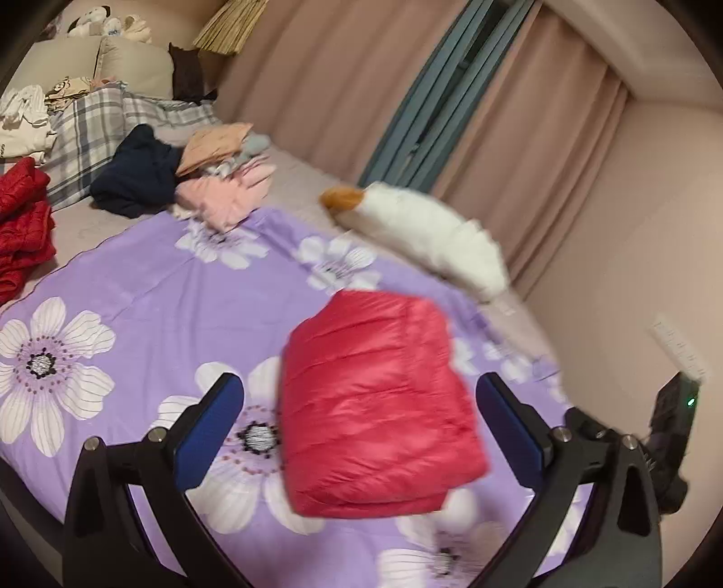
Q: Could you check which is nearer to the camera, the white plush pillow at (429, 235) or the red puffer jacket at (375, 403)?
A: the red puffer jacket
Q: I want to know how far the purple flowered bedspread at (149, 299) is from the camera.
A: approx. 14 in
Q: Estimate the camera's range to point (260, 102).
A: approx. 44 in
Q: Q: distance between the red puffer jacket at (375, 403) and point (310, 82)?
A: approx. 57 in
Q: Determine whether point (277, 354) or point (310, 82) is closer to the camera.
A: point (277, 354)
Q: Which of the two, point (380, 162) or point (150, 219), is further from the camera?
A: point (380, 162)
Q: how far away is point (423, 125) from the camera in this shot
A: approx. 45 in
